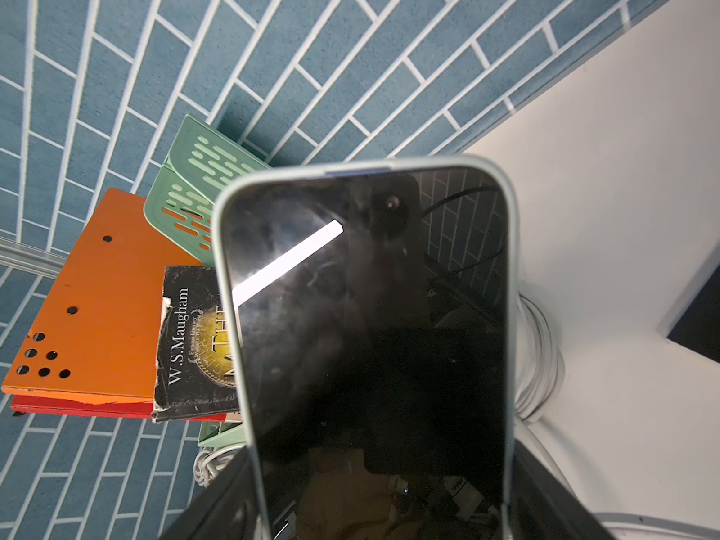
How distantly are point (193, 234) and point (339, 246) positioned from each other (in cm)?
37.0

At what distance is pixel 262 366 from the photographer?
79 millimetres

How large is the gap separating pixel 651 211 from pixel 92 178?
0.690m

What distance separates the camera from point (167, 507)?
0.595 metres

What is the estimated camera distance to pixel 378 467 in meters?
0.083

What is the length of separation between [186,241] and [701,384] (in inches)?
18.75

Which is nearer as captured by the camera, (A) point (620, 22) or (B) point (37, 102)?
(A) point (620, 22)

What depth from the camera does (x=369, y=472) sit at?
0.083m

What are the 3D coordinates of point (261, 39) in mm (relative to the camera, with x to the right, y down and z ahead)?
(-104, -229, 336)

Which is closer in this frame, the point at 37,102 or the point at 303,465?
the point at 303,465

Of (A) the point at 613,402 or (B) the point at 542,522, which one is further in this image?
(A) the point at 613,402

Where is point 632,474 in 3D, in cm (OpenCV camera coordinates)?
(17.7, 12.4, 18.4)

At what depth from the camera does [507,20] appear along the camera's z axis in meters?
0.318

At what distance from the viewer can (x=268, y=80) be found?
370 millimetres

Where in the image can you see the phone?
(367,304)

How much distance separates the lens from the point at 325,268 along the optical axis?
0.077m

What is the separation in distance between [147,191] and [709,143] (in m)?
0.666

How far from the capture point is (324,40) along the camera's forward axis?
33.6 centimetres
